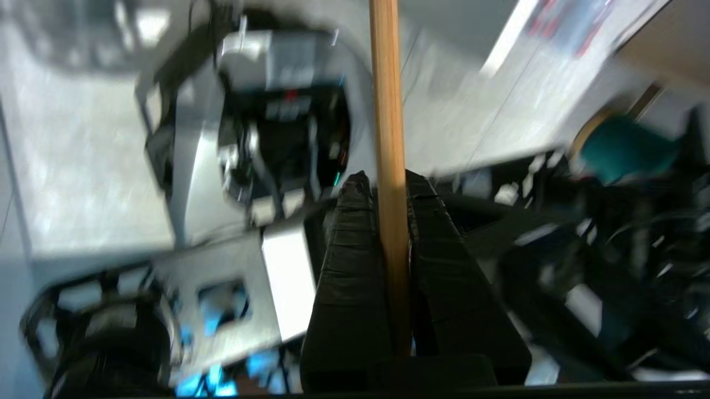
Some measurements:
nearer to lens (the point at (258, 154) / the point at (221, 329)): point at (221, 329)
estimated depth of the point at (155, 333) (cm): 34.1
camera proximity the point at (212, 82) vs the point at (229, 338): point at (229, 338)
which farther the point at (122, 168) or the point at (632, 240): point at (122, 168)
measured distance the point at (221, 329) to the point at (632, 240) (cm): 55.0
